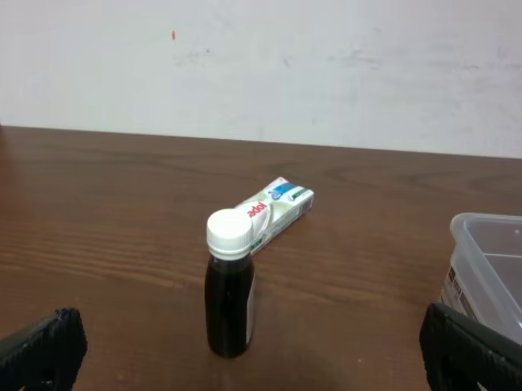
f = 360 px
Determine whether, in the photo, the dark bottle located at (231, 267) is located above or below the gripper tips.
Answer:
Above.
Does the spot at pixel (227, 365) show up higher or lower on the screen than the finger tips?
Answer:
Lower.
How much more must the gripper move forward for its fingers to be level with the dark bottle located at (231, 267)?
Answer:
About 11.9 centimetres.
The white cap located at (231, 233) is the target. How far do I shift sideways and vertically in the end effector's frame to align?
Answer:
0.7 centimetres left / 4.8 centimetres down.
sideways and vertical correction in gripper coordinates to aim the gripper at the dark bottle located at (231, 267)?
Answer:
0.8 centimetres left / 7.2 centimetres down.
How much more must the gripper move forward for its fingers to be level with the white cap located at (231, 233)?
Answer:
About 12.2 centimetres.
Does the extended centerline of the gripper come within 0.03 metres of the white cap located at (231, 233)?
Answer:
No.
